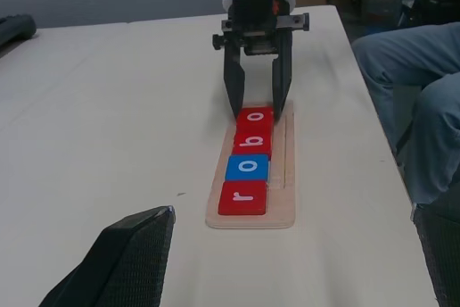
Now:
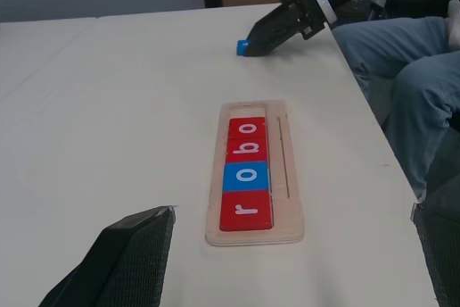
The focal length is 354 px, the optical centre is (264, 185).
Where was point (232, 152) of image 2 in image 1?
[238, 144]
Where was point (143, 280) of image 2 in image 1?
on the gripper
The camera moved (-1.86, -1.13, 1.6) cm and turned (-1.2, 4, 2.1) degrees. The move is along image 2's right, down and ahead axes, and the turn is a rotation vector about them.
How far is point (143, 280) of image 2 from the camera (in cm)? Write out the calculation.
In image 1: it moves with the camera, so can't triangulate
Depth ≈ 7.7 cm
